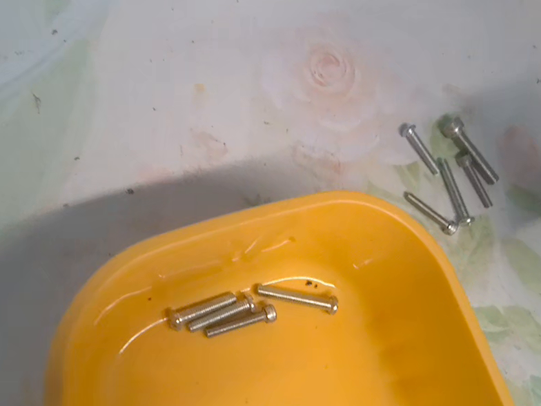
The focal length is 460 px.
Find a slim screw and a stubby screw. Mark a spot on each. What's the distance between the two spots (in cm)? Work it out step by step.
Slim screw: pixel (263, 315), depth ≈ 23.0 cm
Stubby screw: pixel (452, 226), depth ≈ 28.3 cm
Difference across the image ≈ 12.2 cm
Depth difference = 28.3 − 23.0 = 5.3 cm
Total distance = √(difference across the image² + depth difference²) = √(12.2² + 5.3²) = 13.3 cm
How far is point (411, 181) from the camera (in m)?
0.289
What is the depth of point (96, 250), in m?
0.218
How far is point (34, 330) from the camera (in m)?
0.200
